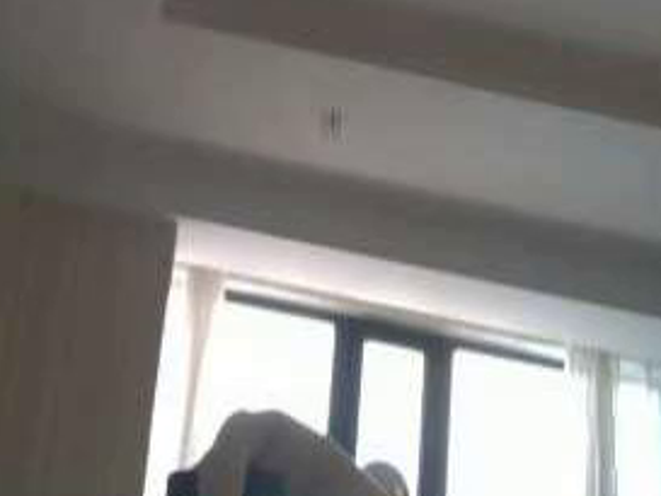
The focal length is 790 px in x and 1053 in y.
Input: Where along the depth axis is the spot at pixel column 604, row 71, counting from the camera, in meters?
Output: 2.993 m
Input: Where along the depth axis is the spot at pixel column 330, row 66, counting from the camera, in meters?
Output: 2.917 m
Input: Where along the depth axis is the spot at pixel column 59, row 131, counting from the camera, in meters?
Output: 3.470 m
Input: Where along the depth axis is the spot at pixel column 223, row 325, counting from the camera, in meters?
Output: 4.821 m
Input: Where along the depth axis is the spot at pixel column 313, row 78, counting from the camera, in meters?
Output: 2.995 m
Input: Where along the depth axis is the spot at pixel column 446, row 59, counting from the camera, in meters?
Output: 2.872 m
